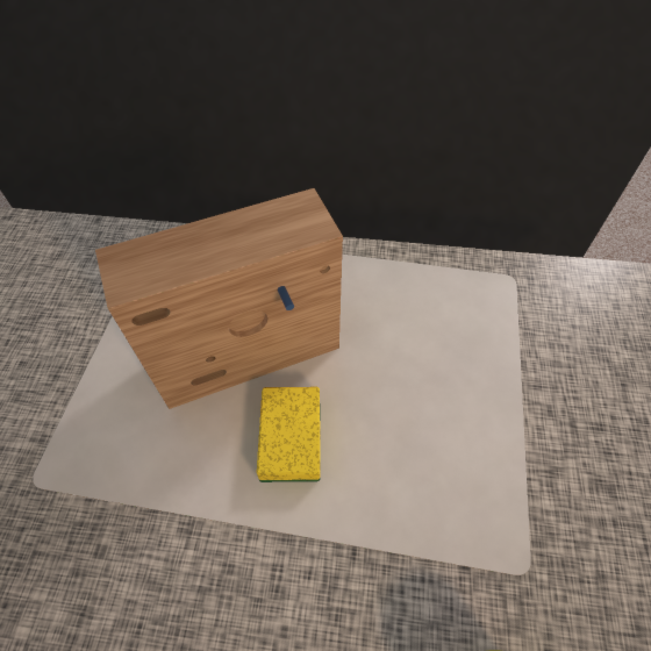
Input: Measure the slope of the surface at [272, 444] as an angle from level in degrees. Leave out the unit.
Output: 0
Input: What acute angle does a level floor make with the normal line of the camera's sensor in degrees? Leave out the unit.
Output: 56
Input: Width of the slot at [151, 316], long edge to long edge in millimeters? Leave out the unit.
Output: 15
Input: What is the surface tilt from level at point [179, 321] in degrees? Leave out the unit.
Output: 90
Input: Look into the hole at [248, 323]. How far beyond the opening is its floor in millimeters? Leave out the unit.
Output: 8
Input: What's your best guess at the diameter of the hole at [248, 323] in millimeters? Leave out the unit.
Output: 41
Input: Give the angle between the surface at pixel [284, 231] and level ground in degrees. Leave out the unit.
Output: 0
